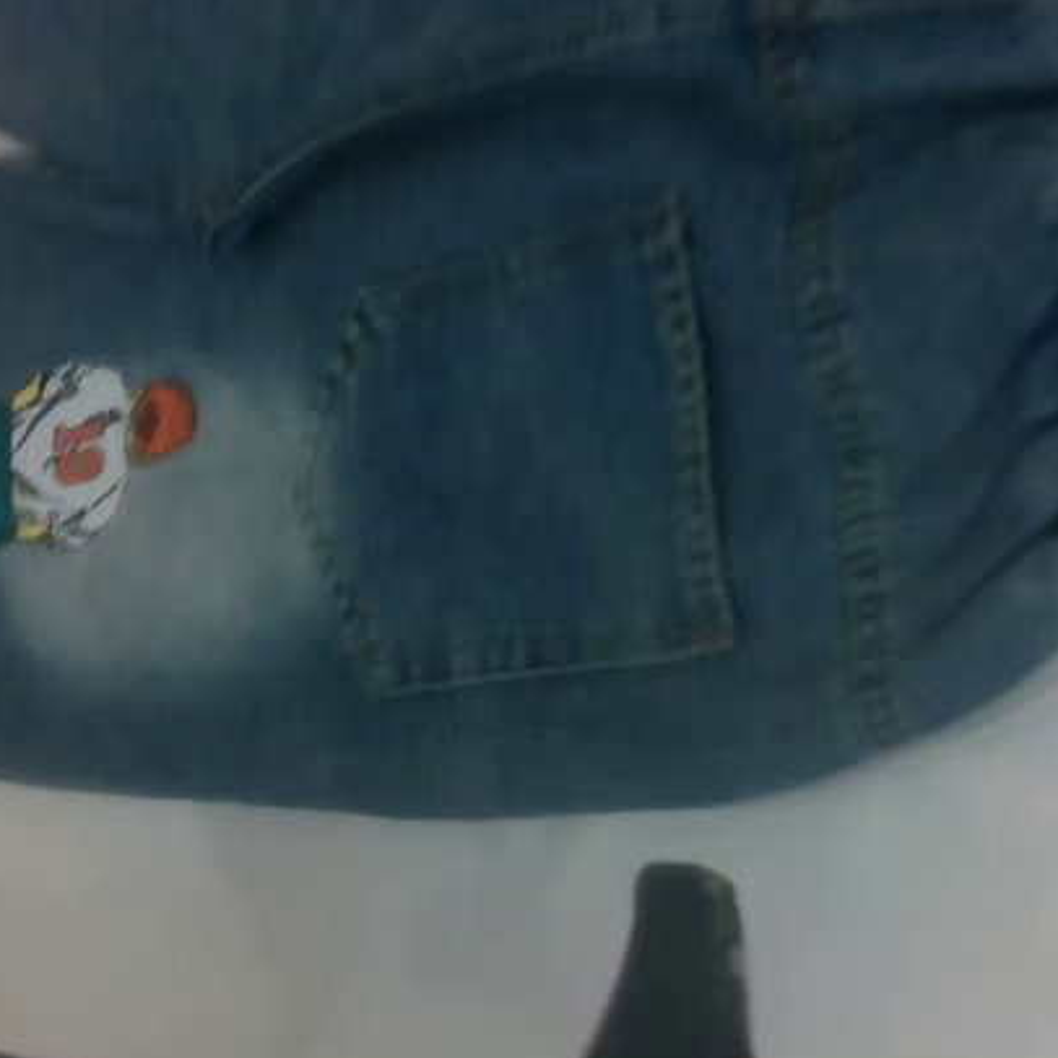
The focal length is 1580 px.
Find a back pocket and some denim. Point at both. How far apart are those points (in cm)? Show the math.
Back pocket: pixel (505, 503), depth ≈ 40.5 cm
Denim: pixel (708, 326), depth ≈ 37.8 cm
Gap in the image plane ≈ 6.4 cm
Depth gap = 40.5 - 37.8 = 2.7 cm
Straight-line distance = √(gap in the image plane² + depth gap²) = √(6.4² + 2.7²) = 6.9 cm
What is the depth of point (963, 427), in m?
0.34
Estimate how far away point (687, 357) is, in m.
0.38
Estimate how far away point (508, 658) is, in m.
0.40
